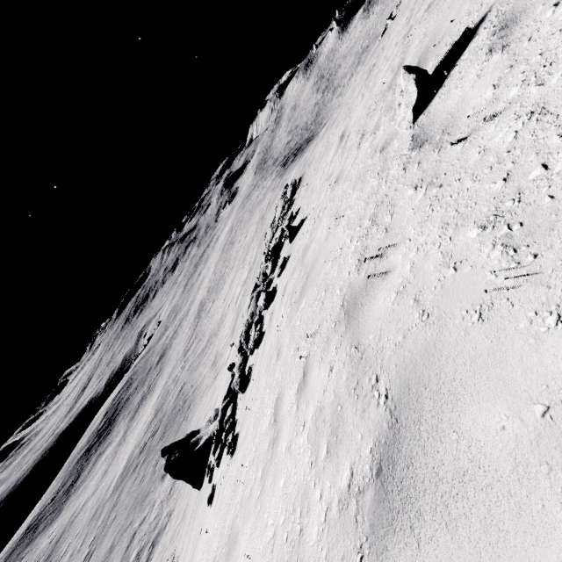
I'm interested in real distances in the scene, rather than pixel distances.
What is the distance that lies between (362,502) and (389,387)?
744 millimetres

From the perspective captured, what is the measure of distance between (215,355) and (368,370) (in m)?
24.2

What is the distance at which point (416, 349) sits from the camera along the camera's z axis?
195cm

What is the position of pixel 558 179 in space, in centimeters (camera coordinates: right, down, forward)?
(148, -54, 150)

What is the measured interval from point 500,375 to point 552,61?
2.18 metres

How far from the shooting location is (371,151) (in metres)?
5.32

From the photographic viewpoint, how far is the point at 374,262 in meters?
3.16

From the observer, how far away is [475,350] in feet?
5.00

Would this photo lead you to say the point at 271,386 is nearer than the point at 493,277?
No

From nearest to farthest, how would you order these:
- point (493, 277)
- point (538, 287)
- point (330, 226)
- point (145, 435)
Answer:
point (538, 287), point (493, 277), point (330, 226), point (145, 435)

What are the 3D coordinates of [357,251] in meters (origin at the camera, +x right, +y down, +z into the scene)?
(1.04, -0.40, 3.79)

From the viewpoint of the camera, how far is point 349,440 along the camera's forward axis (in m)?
2.22

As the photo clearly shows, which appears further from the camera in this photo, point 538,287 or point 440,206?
point 440,206

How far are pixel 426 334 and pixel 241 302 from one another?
24390mm

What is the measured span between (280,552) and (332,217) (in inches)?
210

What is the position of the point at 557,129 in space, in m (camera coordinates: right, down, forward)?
(1.62, -0.89, 1.65)

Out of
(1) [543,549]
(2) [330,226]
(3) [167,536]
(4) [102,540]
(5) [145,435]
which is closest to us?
(1) [543,549]

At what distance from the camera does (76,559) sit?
23688mm

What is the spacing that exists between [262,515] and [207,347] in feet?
86.7

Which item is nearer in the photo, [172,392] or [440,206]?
[440,206]

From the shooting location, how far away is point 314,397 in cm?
313

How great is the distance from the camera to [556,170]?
5.04 ft

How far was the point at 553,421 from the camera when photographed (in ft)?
3.55
